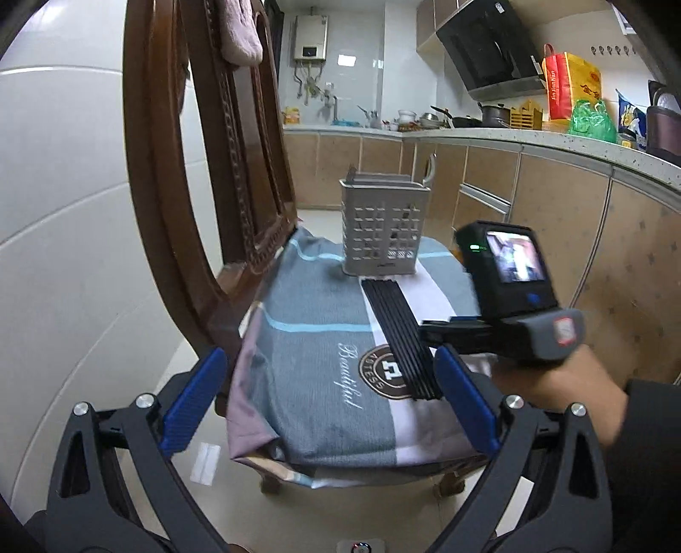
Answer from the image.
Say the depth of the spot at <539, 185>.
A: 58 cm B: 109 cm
A

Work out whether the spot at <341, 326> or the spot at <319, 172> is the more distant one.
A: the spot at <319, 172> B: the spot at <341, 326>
A

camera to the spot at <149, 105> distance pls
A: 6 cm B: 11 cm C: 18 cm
B

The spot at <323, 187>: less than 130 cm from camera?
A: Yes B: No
B

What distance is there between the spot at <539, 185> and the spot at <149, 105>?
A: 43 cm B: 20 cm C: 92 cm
C

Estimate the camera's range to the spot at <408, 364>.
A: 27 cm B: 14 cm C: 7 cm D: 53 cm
A

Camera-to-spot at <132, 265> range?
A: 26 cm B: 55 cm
B

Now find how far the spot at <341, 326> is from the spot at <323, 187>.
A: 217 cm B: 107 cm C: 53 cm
A

